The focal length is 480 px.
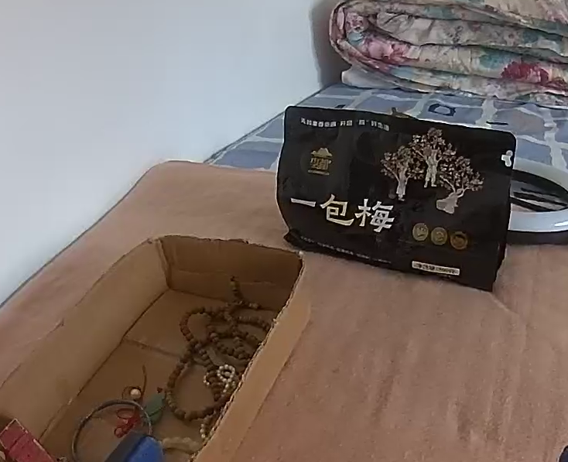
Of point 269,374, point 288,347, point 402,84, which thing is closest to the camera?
point 269,374

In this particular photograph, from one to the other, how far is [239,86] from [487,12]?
59.4 cm

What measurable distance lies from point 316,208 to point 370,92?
0.77 metres

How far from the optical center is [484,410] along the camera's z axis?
0.30 meters

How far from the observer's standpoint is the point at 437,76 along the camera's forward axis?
3.636 ft

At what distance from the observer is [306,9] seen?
3.651ft

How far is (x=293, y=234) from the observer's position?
538 mm

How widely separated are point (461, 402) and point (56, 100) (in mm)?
575

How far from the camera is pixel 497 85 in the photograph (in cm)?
105.7

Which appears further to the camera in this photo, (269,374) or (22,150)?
(22,150)

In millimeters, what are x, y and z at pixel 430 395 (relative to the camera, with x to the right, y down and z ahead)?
(107, 121, 325)

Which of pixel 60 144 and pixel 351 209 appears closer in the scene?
pixel 351 209

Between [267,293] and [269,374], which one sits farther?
[267,293]

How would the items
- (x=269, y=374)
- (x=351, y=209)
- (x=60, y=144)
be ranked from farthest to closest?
(x=60, y=144)
(x=351, y=209)
(x=269, y=374)

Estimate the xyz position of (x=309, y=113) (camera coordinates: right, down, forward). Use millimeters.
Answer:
(23, -121, 479)

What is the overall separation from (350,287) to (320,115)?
175 mm

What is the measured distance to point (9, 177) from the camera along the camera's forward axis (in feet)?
1.68

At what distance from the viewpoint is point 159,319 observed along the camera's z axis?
43.5 centimetres

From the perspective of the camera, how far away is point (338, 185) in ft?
1.56

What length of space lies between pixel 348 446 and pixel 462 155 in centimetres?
26.9

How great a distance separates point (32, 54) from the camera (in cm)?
50.7

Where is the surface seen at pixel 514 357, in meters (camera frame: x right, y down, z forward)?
(0.187, 0.100, 0.345)

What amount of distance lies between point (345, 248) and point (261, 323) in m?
0.13
